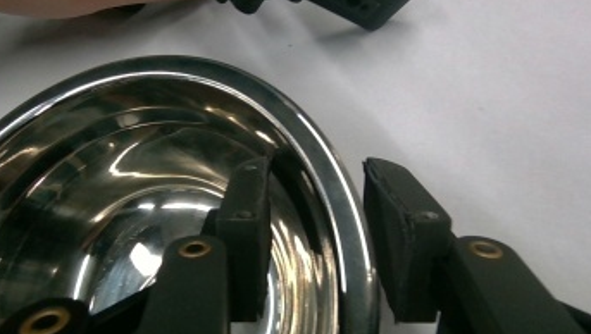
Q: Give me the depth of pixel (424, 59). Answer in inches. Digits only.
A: 6
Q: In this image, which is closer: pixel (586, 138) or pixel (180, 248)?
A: pixel (180, 248)
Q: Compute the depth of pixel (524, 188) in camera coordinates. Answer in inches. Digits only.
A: 5
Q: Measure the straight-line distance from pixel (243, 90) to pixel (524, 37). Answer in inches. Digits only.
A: 4
